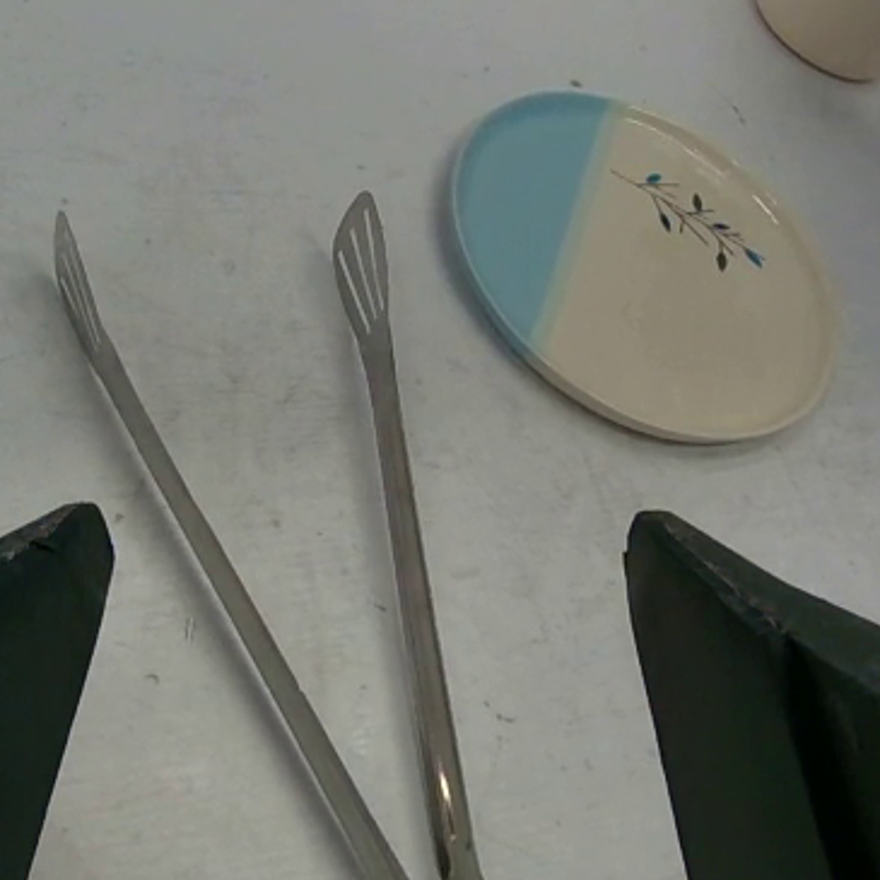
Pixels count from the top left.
The gripper's remaining advance to be level with the blue-and-cream plate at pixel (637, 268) is 26.5 cm.
Horizontally, the blue-and-cream plate is offset from the gripper to the right.
